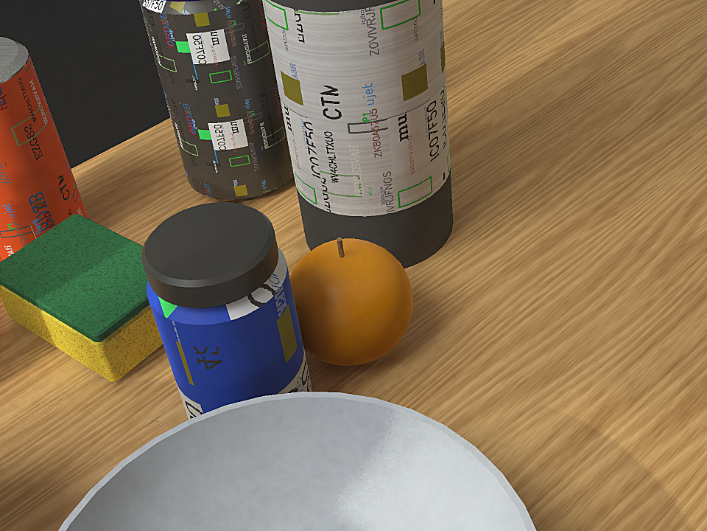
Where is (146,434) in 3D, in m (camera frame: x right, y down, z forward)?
(-0.099, 0.081, 0.442)

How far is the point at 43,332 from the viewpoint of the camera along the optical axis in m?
0.494

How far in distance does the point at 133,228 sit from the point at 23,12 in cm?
209.8

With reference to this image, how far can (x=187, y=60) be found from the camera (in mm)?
516

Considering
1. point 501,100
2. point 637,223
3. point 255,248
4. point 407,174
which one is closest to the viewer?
point 255,248

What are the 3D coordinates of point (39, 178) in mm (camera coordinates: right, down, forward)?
(-177, -49, 521)

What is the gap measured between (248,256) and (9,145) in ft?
0.666

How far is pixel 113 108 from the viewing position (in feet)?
6.476

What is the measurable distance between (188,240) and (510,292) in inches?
7.38

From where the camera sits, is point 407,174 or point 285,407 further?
point 407,174

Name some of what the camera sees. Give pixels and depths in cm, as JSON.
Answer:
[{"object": "sponge", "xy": [83, 295], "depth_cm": 47.2}]

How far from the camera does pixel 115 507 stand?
0.365 meters

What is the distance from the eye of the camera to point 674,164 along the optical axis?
0.562m

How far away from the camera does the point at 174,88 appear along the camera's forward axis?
1.755 feet

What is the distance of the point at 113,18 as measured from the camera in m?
2.338

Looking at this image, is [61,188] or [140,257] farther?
[61,188]

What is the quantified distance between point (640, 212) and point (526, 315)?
108mm

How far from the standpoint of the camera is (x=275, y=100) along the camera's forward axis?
548mm
